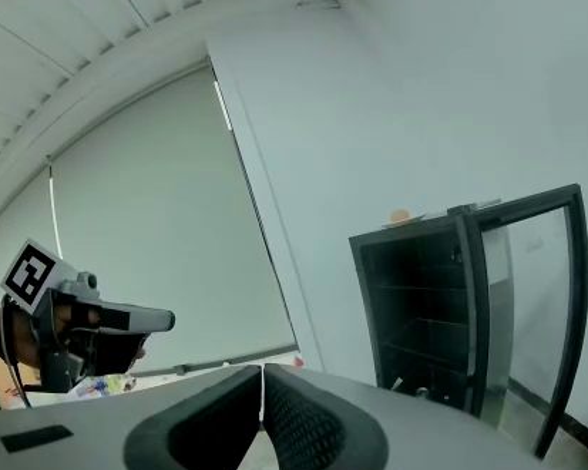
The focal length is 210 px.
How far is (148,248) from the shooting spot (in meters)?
1.223

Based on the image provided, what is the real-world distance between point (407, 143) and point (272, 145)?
72.3 centimetres

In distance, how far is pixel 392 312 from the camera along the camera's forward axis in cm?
67.9

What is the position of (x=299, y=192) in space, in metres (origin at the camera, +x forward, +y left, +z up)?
(1.076, -0.030, 0.210)

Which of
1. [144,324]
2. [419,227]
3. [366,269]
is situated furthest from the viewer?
[366,269]

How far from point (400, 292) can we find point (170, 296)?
1298 millimetres

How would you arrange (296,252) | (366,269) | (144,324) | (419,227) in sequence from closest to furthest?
(144,324) < (419,227) < (366,269) < (296,252)

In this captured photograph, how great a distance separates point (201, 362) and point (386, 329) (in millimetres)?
1203

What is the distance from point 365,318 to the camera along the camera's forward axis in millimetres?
1040

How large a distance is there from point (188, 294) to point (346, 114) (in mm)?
1398

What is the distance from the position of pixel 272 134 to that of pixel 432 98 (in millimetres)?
890

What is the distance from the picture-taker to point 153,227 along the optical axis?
4.034 ft

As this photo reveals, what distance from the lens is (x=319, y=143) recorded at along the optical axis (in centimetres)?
109.0

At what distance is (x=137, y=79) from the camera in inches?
45.82

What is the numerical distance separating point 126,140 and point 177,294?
1196 mm

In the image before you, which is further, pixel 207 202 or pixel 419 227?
pixel 207 202

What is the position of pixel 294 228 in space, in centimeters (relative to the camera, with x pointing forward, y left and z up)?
(106.6, -0.1, 3.2)

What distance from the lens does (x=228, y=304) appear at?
1.220m

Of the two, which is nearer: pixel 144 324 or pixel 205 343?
pixel 144 324

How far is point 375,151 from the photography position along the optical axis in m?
1.085

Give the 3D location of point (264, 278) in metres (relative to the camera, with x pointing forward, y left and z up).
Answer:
(1.225, 0.173, -0.253)

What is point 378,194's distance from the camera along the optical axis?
1075 millimetres

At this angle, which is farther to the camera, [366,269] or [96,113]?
[96,113]
